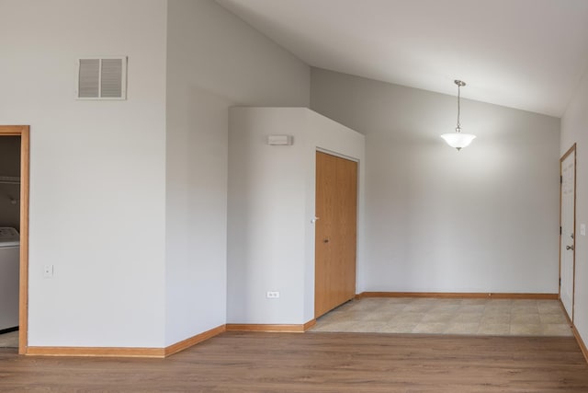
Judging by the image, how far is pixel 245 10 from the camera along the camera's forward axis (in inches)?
246

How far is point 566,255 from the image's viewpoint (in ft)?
24.2

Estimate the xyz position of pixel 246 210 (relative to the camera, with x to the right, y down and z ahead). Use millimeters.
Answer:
(-486, 142, 6414)

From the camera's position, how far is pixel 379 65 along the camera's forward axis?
764 cm

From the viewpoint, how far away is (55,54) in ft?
17.5

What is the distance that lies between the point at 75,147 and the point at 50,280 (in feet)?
3.77

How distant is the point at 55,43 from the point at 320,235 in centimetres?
332

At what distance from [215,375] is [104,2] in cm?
322

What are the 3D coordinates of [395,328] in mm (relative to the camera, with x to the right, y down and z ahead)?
(1059, 1370, 6512)

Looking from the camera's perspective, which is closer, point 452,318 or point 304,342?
point 304,342

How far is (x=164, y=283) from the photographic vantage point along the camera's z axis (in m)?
5.30

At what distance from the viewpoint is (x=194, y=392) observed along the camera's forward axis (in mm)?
4316

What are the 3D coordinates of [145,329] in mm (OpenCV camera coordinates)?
(-1261, 1124, 5305)

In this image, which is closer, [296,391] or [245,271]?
[296,391]

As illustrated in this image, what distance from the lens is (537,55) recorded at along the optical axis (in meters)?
5.22

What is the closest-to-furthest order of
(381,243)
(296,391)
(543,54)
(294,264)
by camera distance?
(296,391) → (543,54) → (294,264) → (381,243)

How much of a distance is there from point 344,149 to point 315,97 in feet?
4.70

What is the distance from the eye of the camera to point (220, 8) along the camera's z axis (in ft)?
20.3

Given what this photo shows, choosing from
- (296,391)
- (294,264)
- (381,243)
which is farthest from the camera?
(381,243)

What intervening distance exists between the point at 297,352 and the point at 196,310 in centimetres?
105

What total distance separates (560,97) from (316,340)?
3.69m

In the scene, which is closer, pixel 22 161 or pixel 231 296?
pixel 22 161

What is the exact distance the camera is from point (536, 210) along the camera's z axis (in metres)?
8.34
